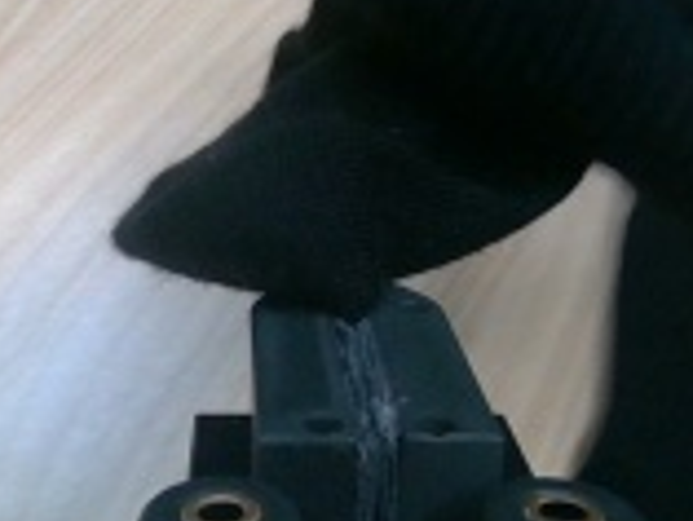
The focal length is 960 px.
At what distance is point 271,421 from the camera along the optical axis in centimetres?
8.2

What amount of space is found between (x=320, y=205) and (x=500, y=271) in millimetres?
167

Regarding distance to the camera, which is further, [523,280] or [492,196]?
[523,280]

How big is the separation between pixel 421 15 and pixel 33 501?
5.41 inches

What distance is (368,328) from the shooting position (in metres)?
0.10

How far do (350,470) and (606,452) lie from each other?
0.519 feet

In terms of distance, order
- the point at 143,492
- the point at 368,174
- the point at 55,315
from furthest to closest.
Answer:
1. the point at 55,315
2. the point at 143,492
3. the point at 368,174

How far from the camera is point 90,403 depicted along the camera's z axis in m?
0.21

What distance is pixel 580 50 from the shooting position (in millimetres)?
108

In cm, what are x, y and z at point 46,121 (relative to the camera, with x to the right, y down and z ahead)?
(-8.3, -3.8, 26.2)

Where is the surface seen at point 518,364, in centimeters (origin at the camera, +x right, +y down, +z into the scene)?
(4.2, 2.6, 24.2)

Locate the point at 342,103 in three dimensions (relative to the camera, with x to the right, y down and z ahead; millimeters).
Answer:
(-1, -15, 98)

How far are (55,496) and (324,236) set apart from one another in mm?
122

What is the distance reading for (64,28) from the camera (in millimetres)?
288

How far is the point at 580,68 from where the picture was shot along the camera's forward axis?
0.11 metres

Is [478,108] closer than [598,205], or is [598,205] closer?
[478,108]

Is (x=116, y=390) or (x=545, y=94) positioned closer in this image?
(x=545, y=94)

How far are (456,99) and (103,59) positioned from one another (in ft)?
0.67

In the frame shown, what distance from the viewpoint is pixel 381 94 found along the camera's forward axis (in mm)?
97

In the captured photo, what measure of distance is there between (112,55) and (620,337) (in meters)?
0.16

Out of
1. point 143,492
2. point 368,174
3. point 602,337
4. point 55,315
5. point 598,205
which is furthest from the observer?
point 598,205

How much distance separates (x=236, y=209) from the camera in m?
0.10

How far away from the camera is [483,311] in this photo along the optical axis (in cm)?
25.0
